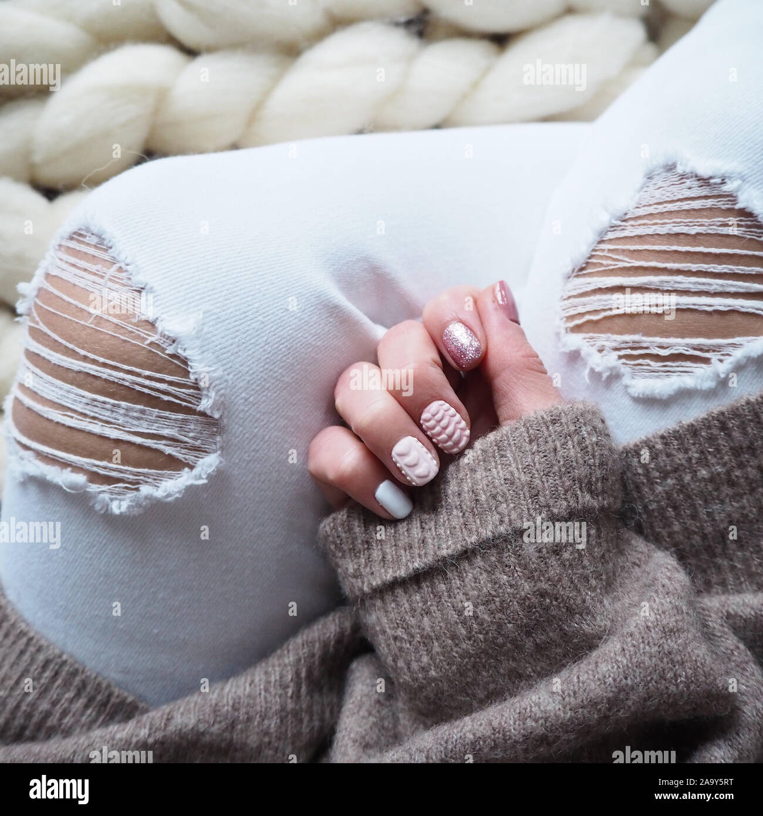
- Is the spot at pixel <3, 259> at a shallower depth than the ribbed knit cuff at <484, 498>? Format: JSON
- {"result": false}
- Could you estimate how far the spot at pixel <610, 253> is from the camera (cm)? Roughly is fine. Format: JSON
- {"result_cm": 34}
- Can you tell how far the spot at pixel <610, 360> is from the camera (cm)? Roughly is fine. Format: JSON
- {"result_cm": 33}
- In this picture, how far from the camera is the spot at pixel <142, 270> (cm)? Roughly is fine. Format: JSON
- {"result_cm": 32}
- Distance, the spot at pixel <610, 253> to the ribbed knit cuff at <484, 498> (cm)? Roughly is fine. Format: JSON
- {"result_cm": 10}
- Report the point-to-point distance between the spot at pixel <142, 270> and the spot at pixel <3, 259>. Measure in cm. Roughly is fine. Format: JSON
- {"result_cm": 15}
